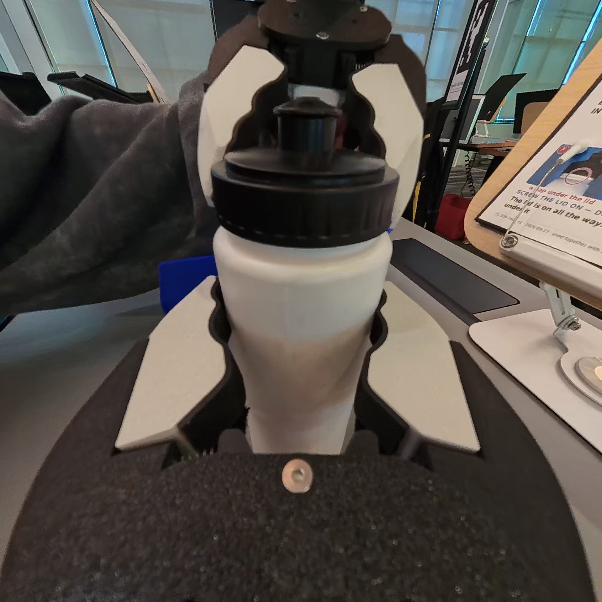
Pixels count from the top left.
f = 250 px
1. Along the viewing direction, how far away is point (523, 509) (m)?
0.048 metres
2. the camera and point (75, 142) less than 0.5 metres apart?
yes
